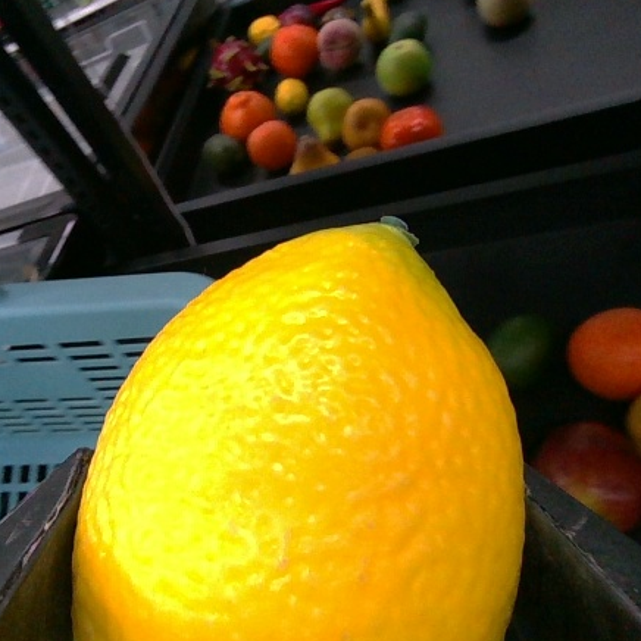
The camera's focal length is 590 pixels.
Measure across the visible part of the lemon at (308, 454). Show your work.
True size ~ 5.8 cm
Edge pixels: (94, 454), (521, 454)
Apparent size = 521 - 94 = 427 px
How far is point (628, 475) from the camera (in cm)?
42.1
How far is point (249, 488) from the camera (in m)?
0.066
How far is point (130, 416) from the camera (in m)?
0.078
